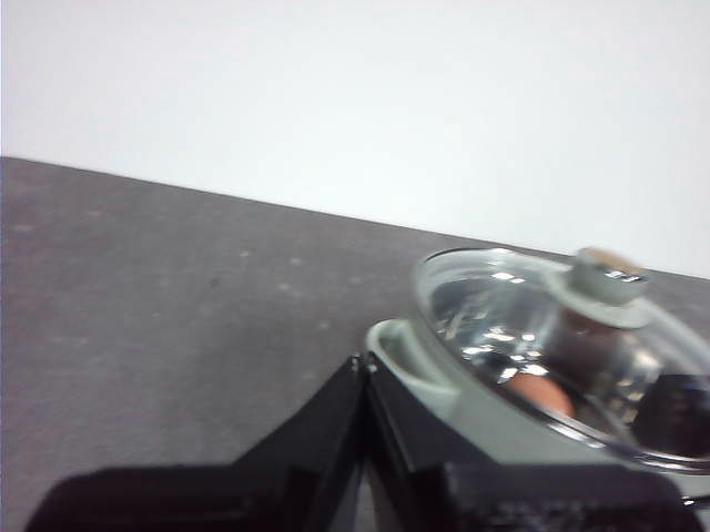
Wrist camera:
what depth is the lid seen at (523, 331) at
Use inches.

17.7

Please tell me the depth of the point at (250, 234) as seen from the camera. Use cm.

69.2

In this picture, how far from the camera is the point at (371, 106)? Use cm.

78.0

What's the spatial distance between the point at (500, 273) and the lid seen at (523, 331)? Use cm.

5.9

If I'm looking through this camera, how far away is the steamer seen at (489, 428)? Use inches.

10.7

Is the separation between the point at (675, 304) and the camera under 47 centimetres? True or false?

false

